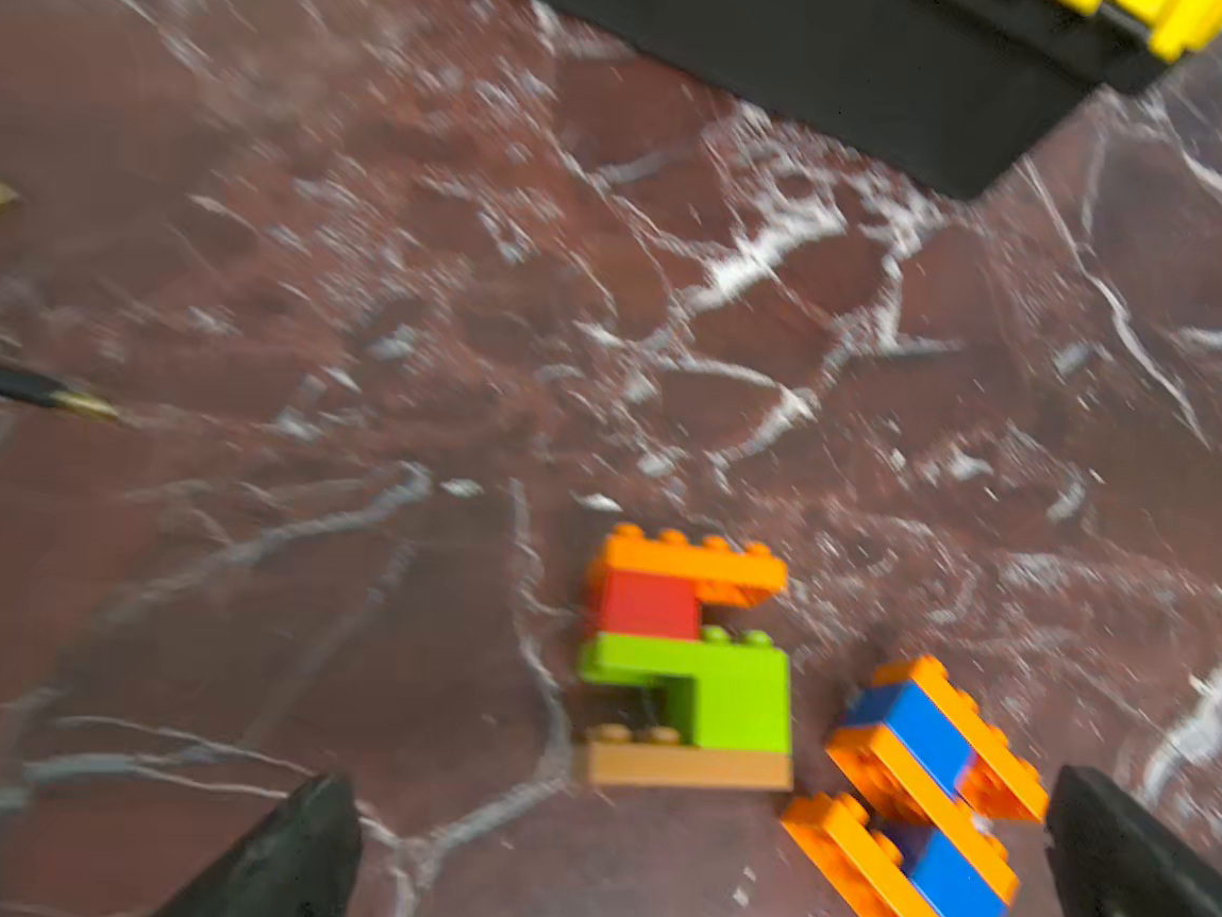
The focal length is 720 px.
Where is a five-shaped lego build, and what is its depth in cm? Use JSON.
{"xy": [926, 880], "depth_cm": 22.8}
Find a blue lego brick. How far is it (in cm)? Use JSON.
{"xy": [898, 706], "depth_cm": 24.9}
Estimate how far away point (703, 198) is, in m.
0.350
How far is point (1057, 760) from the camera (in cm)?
30.0
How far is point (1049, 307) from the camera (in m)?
0.415
